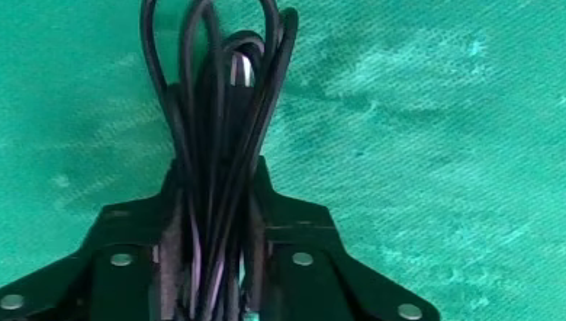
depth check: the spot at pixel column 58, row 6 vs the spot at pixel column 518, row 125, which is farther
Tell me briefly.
The spot at pixel column 518, row 125 is the farther one.

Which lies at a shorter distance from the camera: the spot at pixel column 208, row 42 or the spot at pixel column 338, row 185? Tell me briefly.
The spot at pixel column 208, row 42, by the look of it.

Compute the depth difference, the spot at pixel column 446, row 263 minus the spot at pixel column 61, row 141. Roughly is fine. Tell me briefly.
Roughly 4 centimetres farther from the camera.

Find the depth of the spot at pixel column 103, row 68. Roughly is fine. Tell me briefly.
Around 15 centimetres.

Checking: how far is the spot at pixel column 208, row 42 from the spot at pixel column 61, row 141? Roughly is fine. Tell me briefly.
About 5 centimetres, straight-line.

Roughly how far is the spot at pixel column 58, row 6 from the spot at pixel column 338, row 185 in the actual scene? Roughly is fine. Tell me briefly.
Roughly 9 centimetres in a straight line.

